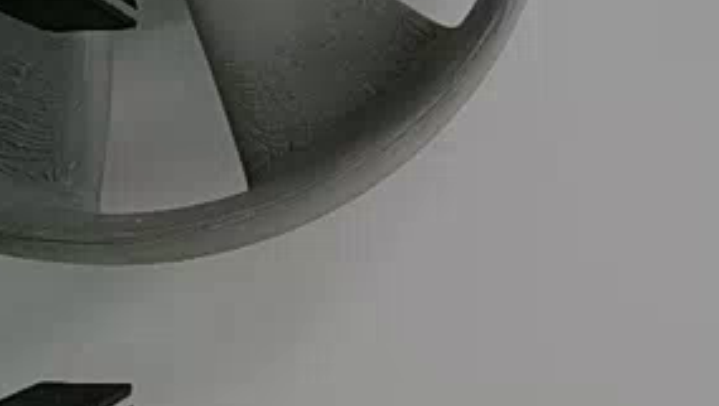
What's the distance from my viewpoint to the spot at 679,326?
Options: 47.4 centimetres | 24.4 centimetres | 12.6 centimetres | 91.8 centimetres
24.4 centimetres

Figure out whether the spot at 455,404 or the spot at 89,16 is nearer the camera.
Options: the spot at 89,16 | the spot at 455,404
the spot at 89,16

Please determine how far apart the spot at 631,240 and the spot at 695,301 are.
Options: 1.1 centimetres | 7.7 centimetres | 2.1 centimetres | 4.0 centimetres
4.0 centimetres

How far does the spot at 576,291 sit from the spot at 455,404?
Options: 3.3 centimetres | 2.1 centimetres | 7.8 centimetres | 5.0 centimetres
7.8 centimetres

Checking: how far is the spot at 695,301 from my camera right now?
Options: 16.8 centimetres | 11.5 centimetres | 24.5 centimetres | 35.7 centimetres
24.5 centimetres

How far does the spot at 679,326 sit from the spot at 533,218?
Options: 8.4 centimetres | 4.7 centimetres | 15.0 centimetres | 2.7 centimetres
8.4 centimetres

In this picture, how far from the camera is the spot at 576,291?
Options: 36.7 centimetres | 25.0 centimetres | 53.9 centimetres | 17.0 centimetres
25.0 centimetres

Say the depth of the spot at 533,218.
Options: 25.4 centimetres | 14.8 centimetres
25.4 centimetres

